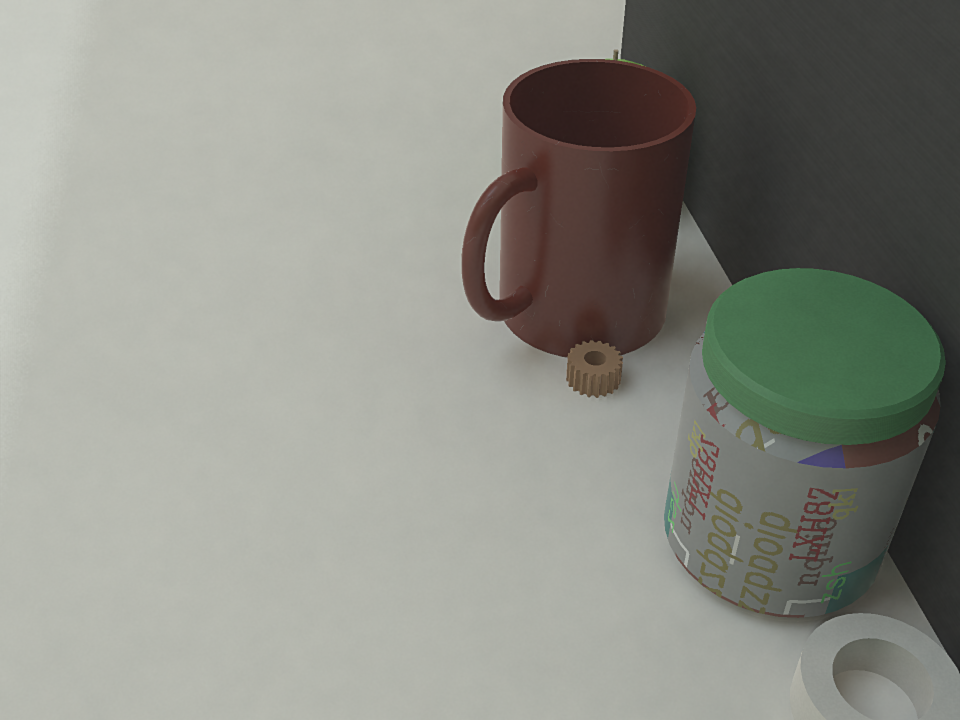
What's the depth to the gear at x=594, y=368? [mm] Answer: 479 millimeters
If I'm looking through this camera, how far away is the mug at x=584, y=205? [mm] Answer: 449 millimeters
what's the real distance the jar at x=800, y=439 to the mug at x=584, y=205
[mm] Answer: 152 millimeters
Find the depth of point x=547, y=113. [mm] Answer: 502 millimeters
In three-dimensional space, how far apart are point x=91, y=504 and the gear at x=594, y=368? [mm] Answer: 218 millimeters
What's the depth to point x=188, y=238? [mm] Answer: 577 millimeters
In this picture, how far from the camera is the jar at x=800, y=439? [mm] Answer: 339 millimeters
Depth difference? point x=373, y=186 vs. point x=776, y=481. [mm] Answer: 268 millimeters
